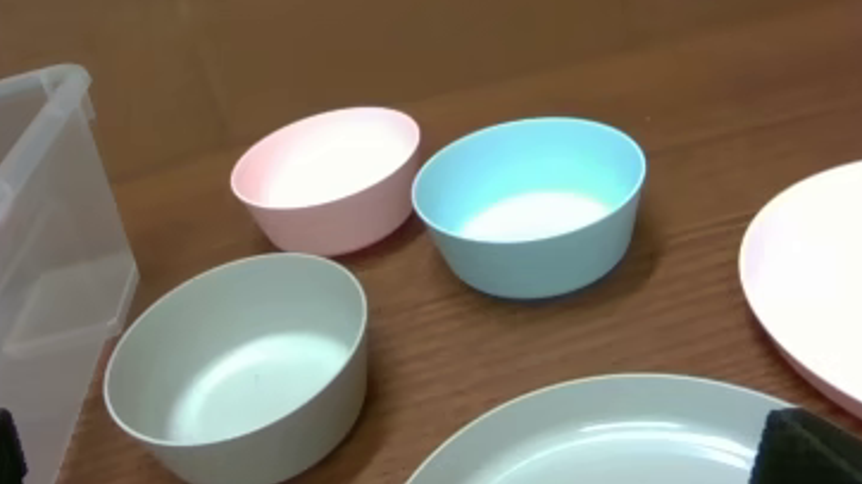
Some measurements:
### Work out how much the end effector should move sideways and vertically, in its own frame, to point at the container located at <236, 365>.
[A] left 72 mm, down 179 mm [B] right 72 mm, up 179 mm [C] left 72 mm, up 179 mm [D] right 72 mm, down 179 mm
A

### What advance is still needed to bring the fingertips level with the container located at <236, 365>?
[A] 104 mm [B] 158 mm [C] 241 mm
C

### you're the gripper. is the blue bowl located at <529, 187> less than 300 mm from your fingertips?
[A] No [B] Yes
A

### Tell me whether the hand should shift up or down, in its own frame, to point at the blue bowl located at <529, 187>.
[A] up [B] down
B

